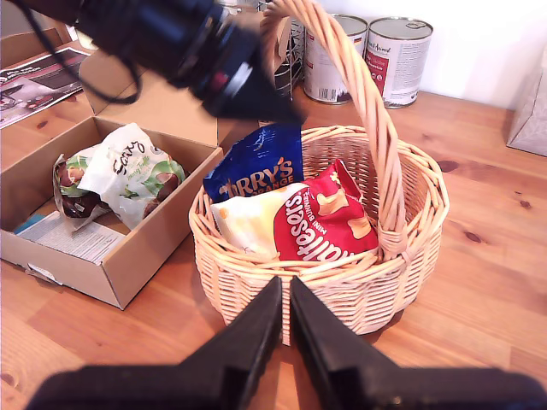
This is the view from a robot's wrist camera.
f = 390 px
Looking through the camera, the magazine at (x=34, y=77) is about 75 centimeters away.
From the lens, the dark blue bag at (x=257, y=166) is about 32 centimeters away.
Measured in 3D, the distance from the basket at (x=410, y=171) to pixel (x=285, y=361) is 20 centimeters.
